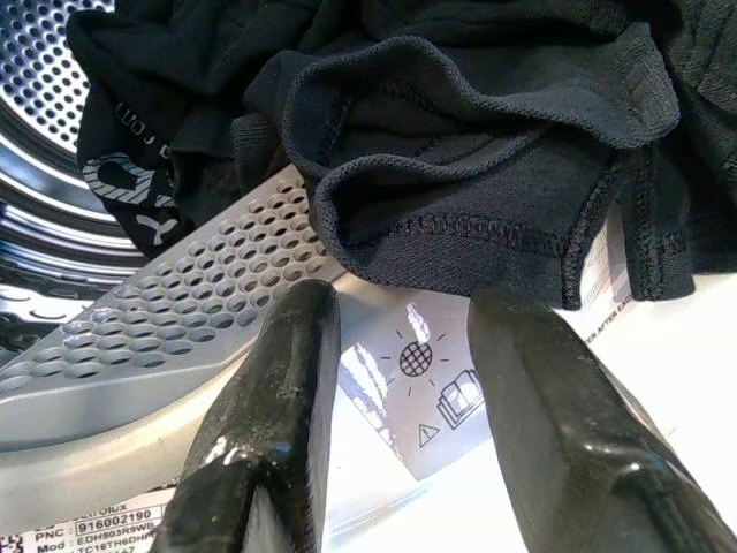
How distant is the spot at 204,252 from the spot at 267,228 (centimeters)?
Measured in 3D, the distance from the spot at 267,228 to the spot at 204,252 is 2.5 cm.
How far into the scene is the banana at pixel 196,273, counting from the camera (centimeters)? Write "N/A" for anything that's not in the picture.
N/A
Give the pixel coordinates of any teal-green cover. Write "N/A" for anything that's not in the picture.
N/A
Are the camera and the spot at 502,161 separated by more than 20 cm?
Nope.
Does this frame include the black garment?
Yep.
